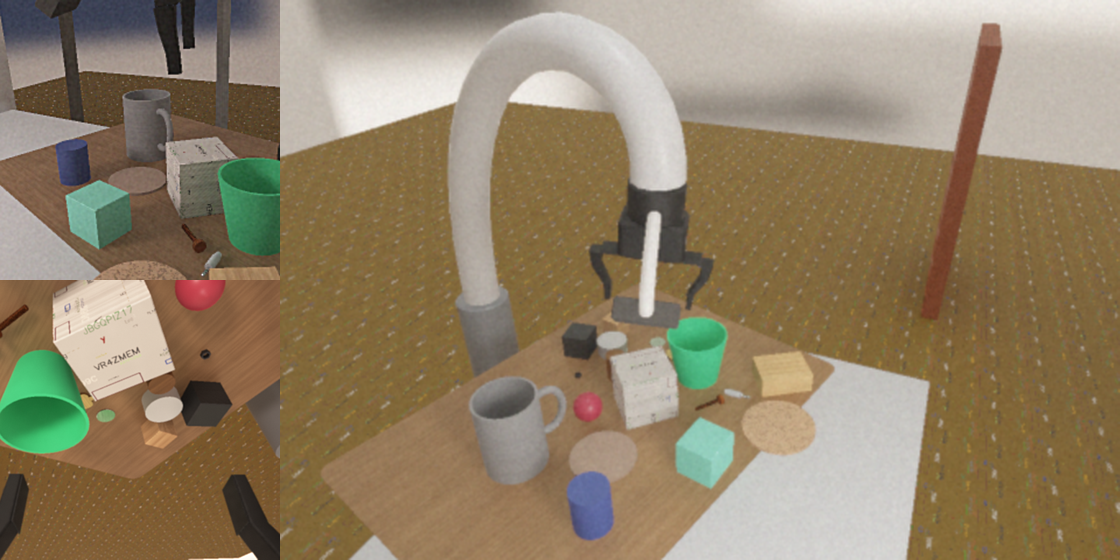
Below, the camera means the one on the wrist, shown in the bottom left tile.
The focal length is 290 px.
<question>Gripper needs to go left or right to reach the cup at 41,413?</question>
<answer>left</answer>
<question>Gripper needs to go left or right to reach the nut at 206,355?</question>
<answer>right</answer>
<question>Gripper needs to go left or right to reach the ball at 198,293?</question>
<answer>right</answer>
<question>Gripper needs to go left or right to reach the cylinder at 162,405?</question>
<answer>right</answer>
<question>Gripper needs to go left or right to reach the bolt at 5,324?</question>
<answer>left</answer>
<question>How far apart are the fingertips and the box at 110,334, in mm? Number only.</question>
<answer>114</answer>
<question>sideways move needed to align with the coin at 106,415, in mm?</question>
<answer>left 6</answer>
<question>How much more must the gripper move forward for its fingers to be level with the coin at 106,415, in mm? Number only.</question>
<answer>194</answer>
